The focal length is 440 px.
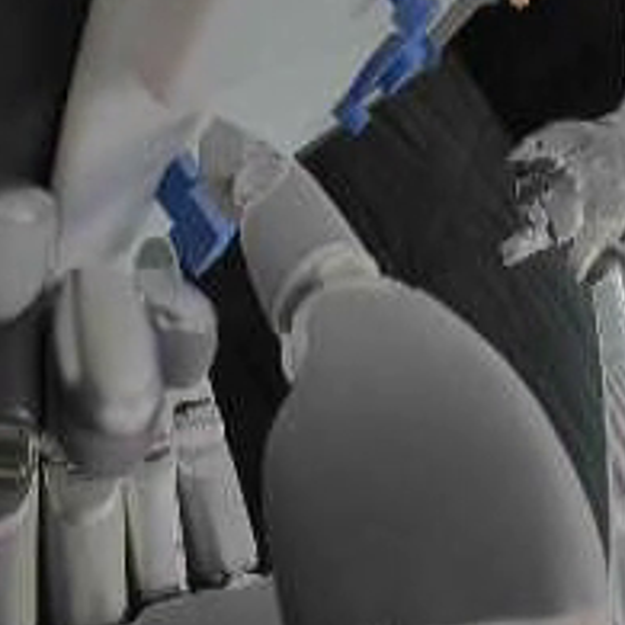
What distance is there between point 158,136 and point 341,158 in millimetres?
1091

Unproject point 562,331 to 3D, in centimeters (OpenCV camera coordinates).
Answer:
(117.5, 6.3, 185.3)

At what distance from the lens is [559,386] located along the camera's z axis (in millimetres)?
1615

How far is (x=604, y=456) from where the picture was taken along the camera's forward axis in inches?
69.62

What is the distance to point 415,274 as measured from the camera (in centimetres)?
116.6

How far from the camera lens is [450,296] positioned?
4.101 feet

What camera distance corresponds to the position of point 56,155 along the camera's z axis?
7.4cm

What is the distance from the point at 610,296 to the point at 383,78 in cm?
282.2

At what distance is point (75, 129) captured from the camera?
0.069 m

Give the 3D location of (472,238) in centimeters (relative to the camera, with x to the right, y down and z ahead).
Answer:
(58.6, -21.7, 151.8)

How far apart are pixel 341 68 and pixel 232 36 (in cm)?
16.0

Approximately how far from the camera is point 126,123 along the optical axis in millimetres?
81

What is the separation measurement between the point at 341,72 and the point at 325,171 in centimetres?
87.1

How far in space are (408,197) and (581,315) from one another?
60.57 inches

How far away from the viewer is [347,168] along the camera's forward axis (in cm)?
114.8

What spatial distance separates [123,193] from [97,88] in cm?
4.6

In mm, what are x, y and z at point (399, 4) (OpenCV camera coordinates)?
(24, -64, 101)

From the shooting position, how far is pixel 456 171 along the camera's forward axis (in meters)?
1.662
